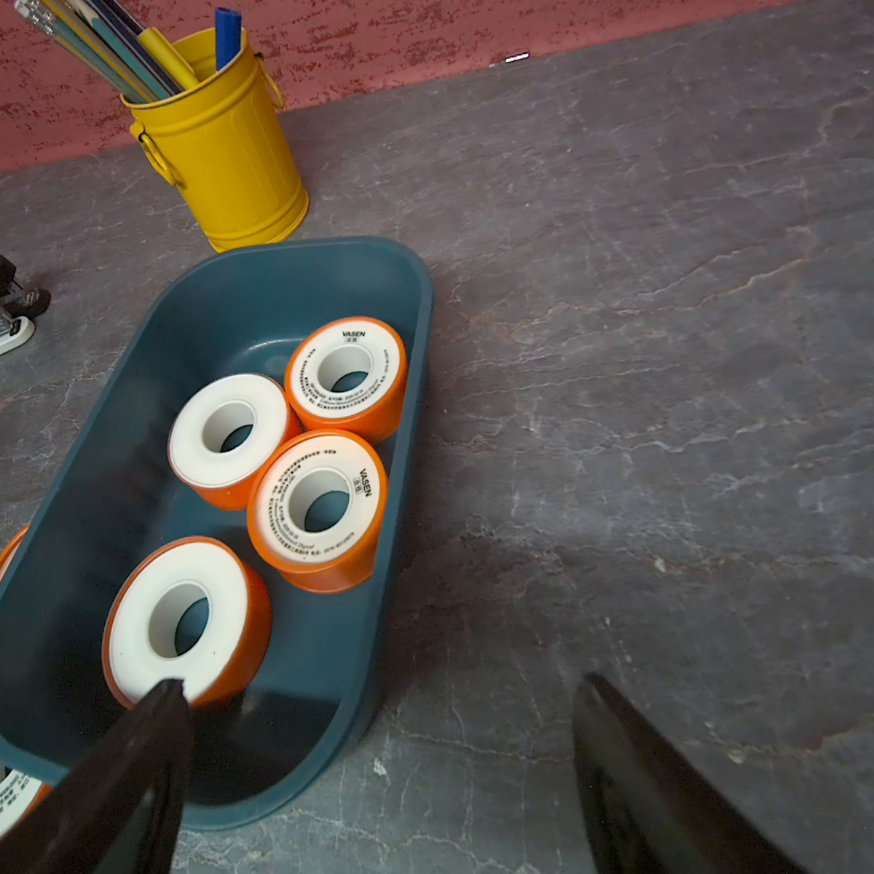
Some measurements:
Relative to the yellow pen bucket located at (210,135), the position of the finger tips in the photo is lower.
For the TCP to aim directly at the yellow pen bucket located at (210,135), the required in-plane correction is 11 centimetres left and 10 centimetres up.
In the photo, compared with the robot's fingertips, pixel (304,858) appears lower.
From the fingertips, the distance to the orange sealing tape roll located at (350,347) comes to 21 centimetres.
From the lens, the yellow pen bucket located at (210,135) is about 33 centimetres away.
